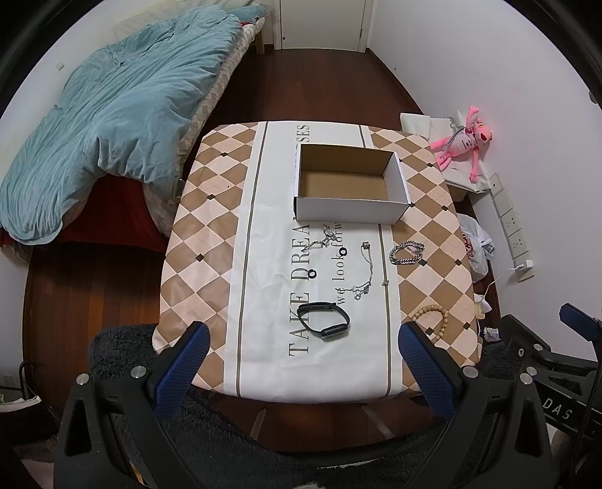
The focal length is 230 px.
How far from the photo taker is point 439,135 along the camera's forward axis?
84.4 cm

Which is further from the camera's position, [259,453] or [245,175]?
[245,175]

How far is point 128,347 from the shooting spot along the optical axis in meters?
0.252

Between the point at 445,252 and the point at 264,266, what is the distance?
0.329 m

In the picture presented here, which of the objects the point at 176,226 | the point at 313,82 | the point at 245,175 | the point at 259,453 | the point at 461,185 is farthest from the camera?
the point at 313,82

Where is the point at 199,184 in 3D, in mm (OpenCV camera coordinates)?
(-209, -145, 420)

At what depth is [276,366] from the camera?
0.307 meters

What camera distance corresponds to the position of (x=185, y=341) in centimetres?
8.6

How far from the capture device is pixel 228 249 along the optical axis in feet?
1.215

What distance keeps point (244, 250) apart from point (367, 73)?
1.953m

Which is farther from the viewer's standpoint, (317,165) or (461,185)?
(461,185)

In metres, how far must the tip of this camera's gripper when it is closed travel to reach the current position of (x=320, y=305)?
0.199

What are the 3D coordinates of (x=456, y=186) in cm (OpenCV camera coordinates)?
(63.0, -28.7, 76.3)

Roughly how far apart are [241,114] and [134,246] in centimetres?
95.5

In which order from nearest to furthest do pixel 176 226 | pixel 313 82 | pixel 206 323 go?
pixel 206 323 → pixel 176 226 → pixel 313 82

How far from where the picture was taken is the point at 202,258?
1.193 ft

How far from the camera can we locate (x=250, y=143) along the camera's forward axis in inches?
18.19

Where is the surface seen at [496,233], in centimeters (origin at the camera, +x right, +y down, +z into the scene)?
(80.3, -9.4, 70.0)

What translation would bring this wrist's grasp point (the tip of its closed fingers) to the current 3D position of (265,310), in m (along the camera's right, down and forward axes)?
(-0.054, 0.047, 0.206)

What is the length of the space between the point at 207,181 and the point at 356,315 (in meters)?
0.375

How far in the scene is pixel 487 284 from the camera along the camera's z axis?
2.476 feet

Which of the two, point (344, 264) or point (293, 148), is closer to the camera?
point (344, 264)

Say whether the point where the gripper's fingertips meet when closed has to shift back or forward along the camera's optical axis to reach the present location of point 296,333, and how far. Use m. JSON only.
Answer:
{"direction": "forward", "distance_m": 0.195}

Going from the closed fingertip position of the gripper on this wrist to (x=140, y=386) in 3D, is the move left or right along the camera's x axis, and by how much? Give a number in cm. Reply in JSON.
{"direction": "left", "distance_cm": 5.5}

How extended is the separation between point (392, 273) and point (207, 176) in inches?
15.70

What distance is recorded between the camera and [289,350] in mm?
316

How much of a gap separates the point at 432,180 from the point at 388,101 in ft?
4.152
